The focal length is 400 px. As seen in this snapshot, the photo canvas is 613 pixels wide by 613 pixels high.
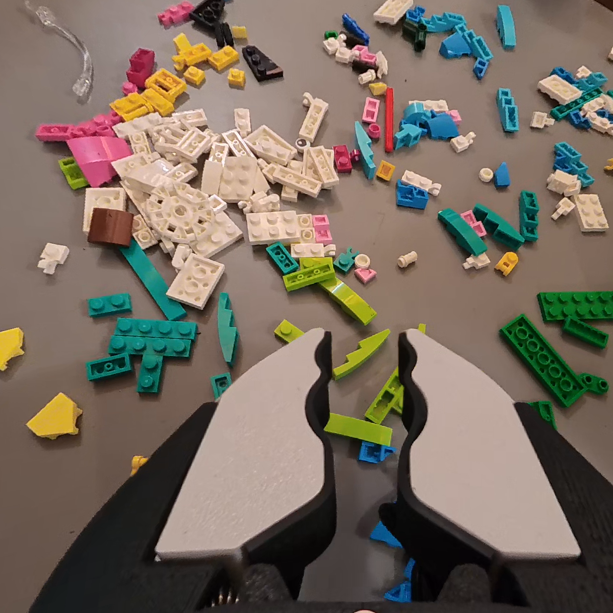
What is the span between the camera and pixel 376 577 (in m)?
0.141

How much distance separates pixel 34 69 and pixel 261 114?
11.8 cm

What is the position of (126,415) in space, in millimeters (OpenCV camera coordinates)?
(-71, 46, 171)

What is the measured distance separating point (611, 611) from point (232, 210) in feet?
0.684

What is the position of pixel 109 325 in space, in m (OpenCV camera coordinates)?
(-0.083, 0.011, 0.189)

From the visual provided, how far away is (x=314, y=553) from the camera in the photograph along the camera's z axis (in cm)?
7.1

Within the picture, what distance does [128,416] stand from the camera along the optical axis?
17.1 cm

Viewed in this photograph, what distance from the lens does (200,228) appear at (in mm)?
203

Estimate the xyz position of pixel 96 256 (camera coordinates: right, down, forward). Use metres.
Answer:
(-0.092, -0.020, 0.204)

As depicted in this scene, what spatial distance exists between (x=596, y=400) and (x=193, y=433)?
0.187m

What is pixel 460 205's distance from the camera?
22.3 centimetres

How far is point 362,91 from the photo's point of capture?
25.9 cm

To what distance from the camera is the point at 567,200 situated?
0.220 m

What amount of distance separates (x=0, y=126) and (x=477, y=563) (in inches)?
11.02

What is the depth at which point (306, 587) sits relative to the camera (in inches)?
5.52

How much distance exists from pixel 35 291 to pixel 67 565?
16.0 cm

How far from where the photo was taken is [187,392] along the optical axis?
17.6 centimetres

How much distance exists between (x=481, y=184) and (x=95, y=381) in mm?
220
